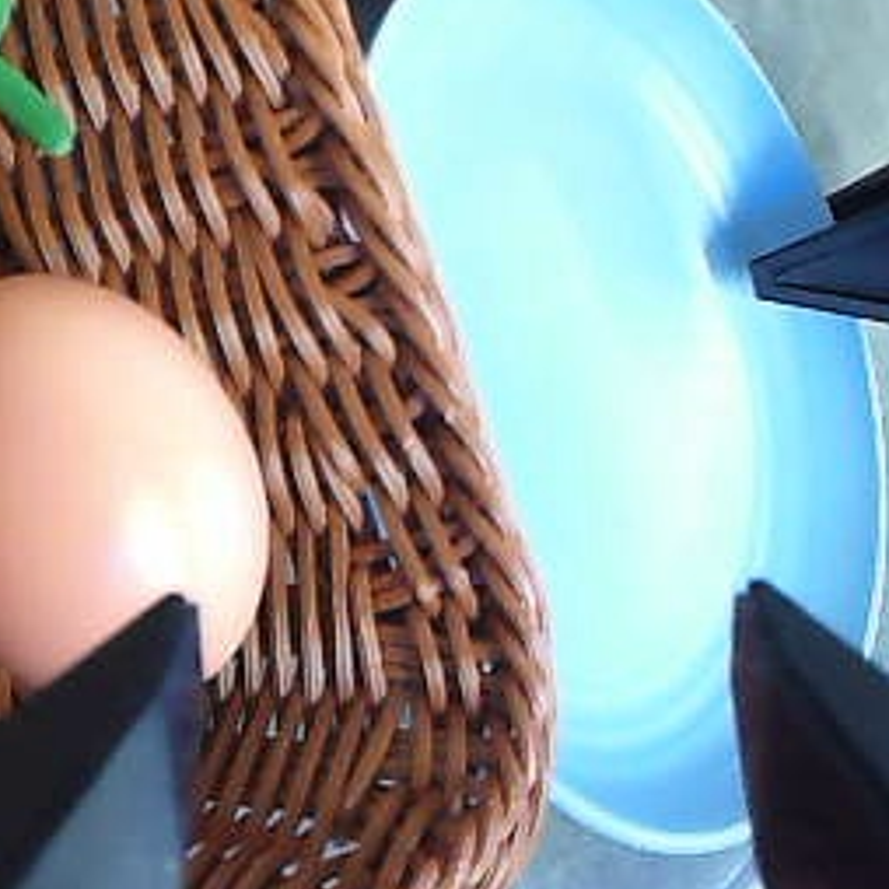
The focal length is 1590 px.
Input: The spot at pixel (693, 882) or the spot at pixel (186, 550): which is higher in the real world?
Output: the spot at pixel (186, 550)
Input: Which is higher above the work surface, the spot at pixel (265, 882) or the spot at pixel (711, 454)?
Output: the spot at pixel (265, 882)
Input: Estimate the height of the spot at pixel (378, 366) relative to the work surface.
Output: 0.051 m
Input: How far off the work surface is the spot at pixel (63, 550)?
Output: 0.040 m
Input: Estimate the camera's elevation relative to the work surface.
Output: 0.210 m
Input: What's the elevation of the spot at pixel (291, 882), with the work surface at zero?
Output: 0.041 m
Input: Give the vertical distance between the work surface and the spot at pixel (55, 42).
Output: 0.023 m
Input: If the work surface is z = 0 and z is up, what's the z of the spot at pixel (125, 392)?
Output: 0.044 m
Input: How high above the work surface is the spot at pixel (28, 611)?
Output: 0.035 m
